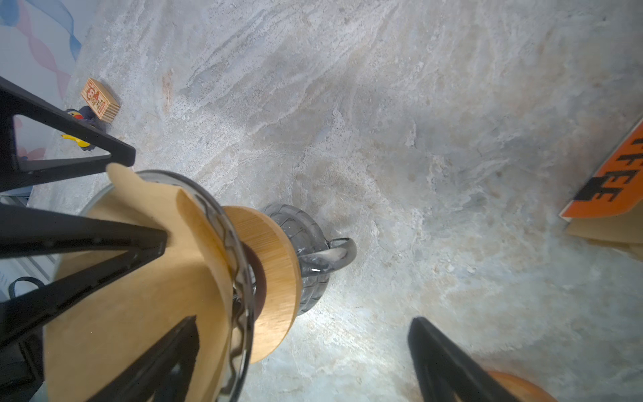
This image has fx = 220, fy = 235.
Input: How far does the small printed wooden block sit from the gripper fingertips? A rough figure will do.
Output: 43 centimeters
